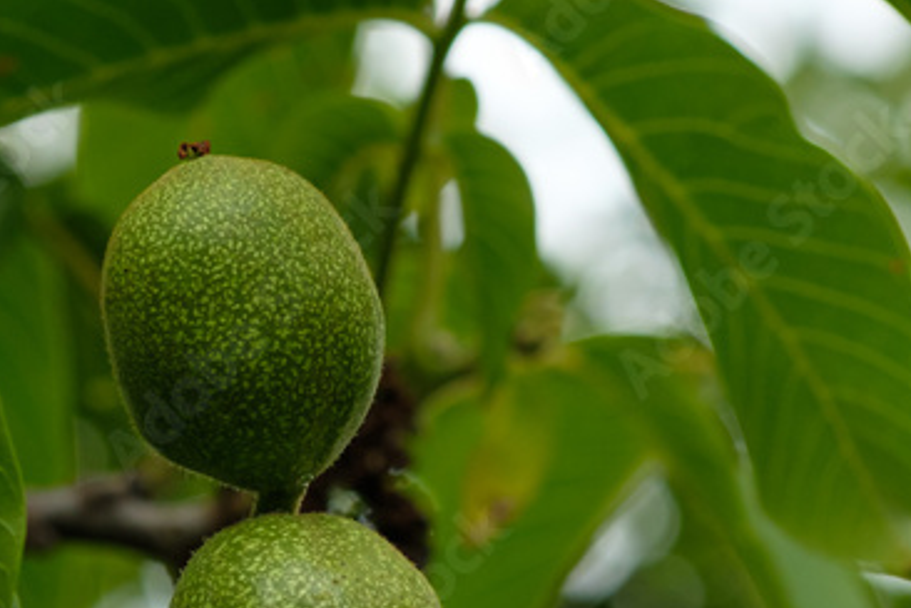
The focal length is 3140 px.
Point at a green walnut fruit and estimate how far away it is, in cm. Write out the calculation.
Position in the image: (242, 322)
Opposite edges: (195, 158), (292, 497)
Span in pixels = √((292 - 195)² + (497 - 158)²) = 353 px
Actual span ≈ 5.1 cm
Distance from the camera = focal length · actual span / span in pixels = 3140 · 5.1 / 353 = 45.4 cm
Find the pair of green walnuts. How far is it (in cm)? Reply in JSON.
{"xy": [270, 424], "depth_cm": 45.6}
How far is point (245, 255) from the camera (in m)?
0.450
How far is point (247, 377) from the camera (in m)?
0.450
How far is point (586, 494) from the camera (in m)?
0.718
